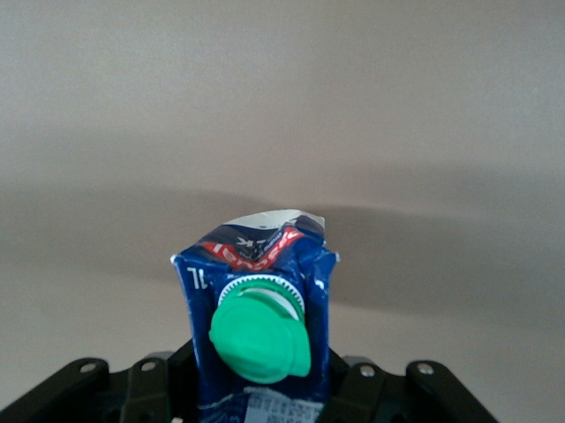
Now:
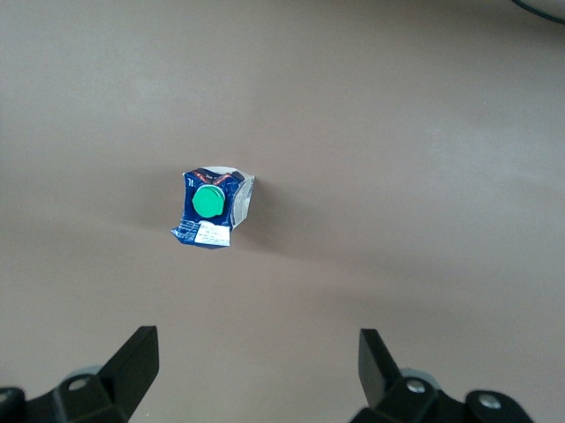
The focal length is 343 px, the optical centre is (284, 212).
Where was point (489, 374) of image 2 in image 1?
out of view
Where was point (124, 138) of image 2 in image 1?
[105, 180]
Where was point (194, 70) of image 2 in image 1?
[196, 43]
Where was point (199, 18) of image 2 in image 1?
out of view
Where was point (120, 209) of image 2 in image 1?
[121, 286]
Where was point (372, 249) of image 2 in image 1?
[547, 325]
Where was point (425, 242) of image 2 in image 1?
out of view
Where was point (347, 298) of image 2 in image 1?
[498, 400]
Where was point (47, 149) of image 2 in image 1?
[0, 209]
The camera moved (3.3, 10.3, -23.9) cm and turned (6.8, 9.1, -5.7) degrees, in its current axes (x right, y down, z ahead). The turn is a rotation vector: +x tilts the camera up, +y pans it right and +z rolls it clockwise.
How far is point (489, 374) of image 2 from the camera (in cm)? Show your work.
Match in image 1: out of view, so can't triangulate
Estimated depth ≈ 61.6 cm
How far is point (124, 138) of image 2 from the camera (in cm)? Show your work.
Match in image 1: (105, 180)
Lens distortion: small
Corrected for the turn = (105, 180) rotated by (-6.8, -9.1, 5.7) degrees = (33, 197)
Parallax in x = 33 - 124 = -91 px
Pixels from centre = 33 - 284 = -251 px
Depth = (focal length * move right - pixels from centre * move ahead) / parallax = (343 * 3.3 - (-251) * (-23.9)) / (-91) = (1131.9 - 5998.9) / (-91) = -4867 / (-91) = 53.5 cm
